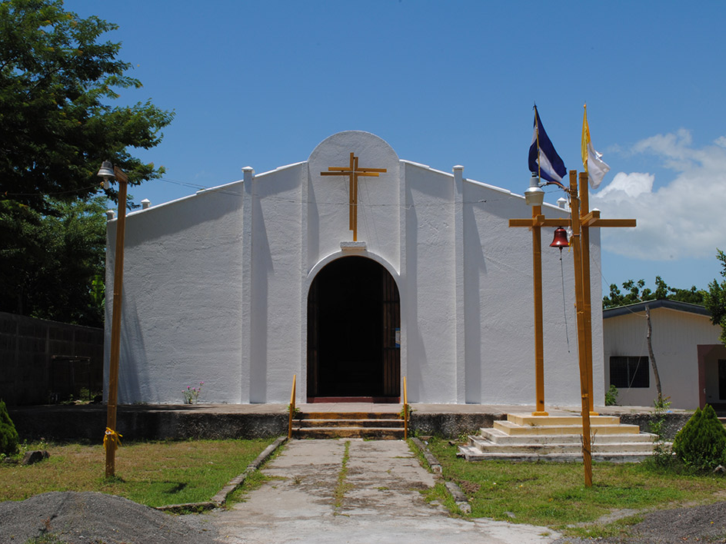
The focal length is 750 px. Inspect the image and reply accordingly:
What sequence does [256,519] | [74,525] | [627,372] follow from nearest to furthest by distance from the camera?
1. [74,525]
2. [256,519]
3. [627,372]

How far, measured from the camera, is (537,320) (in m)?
12.4

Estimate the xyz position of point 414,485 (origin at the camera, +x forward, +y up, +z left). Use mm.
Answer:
(10041, -2852, -693)

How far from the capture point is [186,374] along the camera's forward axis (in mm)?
16995

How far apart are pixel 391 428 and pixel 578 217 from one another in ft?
21.8

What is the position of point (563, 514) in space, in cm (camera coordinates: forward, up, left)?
(818, -263, -217)

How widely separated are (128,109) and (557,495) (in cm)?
1303

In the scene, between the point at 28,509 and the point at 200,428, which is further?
the point at 200,428

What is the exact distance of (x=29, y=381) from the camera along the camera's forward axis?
60.0 ft

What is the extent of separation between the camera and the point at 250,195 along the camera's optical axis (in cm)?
1742

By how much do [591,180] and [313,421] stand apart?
24.6 ft

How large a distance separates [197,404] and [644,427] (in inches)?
374

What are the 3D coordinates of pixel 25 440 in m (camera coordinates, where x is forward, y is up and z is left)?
(14.01, -3.17, 6.33)

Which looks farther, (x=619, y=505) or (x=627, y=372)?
(x=627, y=372)

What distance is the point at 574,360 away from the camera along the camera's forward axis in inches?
672

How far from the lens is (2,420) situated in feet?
40.6

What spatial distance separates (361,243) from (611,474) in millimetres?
8339

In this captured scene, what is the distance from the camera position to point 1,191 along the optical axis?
1601 centimetres

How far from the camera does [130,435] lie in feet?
49.2

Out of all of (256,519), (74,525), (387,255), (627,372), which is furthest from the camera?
(627,372)

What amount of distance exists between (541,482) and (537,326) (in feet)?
10.0

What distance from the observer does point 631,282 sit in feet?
144

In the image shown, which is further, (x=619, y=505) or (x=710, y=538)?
(x=619, y=505)
